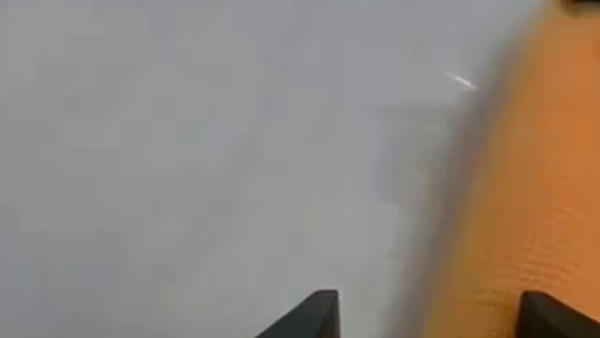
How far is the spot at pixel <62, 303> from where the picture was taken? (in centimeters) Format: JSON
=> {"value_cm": 13.1}
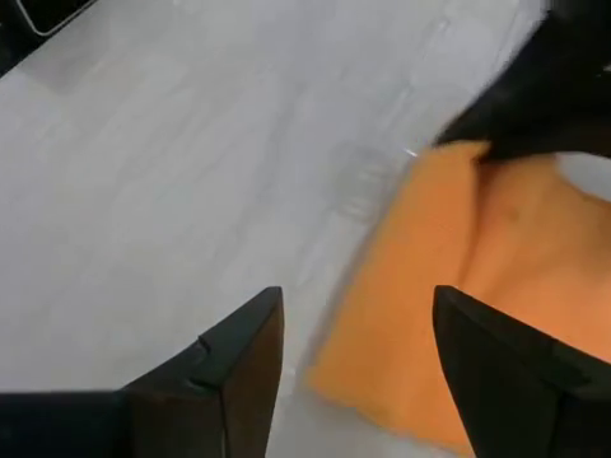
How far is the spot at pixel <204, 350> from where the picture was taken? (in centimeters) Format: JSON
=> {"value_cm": 6.9}
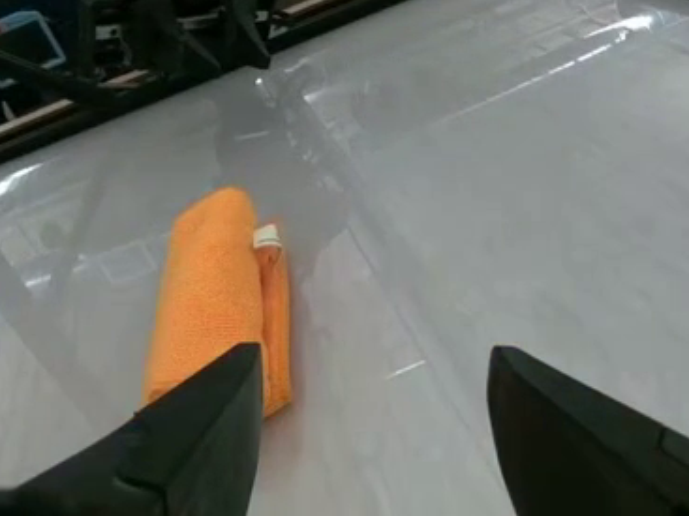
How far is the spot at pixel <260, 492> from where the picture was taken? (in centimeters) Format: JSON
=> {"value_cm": 24.8}
